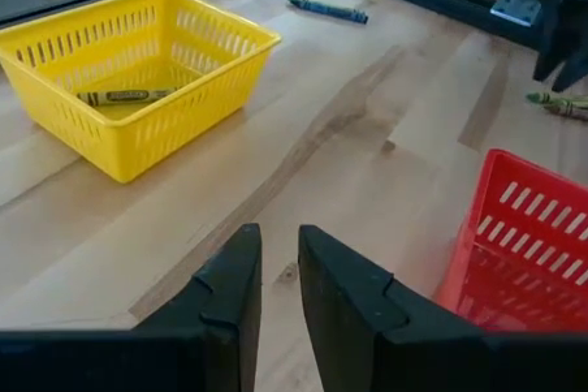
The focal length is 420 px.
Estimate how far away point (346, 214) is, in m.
0.257
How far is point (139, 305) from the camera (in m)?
0.194
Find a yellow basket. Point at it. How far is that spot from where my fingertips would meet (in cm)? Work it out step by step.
Where the fingertips would meet: pixel (282, 243), depth: about 11.0 cm
Yellow basket: pixel (135, 68), depth: about 32.9 cm
Forward = object depth - fingertip depth = 32.9 - 11.0 = 21.9 cm
Right of the fingertips: about -9.4 cm
Down from the fingertips: about -9.8 cm
Distance = sqrt(forward^2 + right^2 + down^2) = sqrt(21.9^2 + (-9.4)^2 + (-9.8)^2) = 25.8 cm
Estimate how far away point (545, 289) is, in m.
0.233
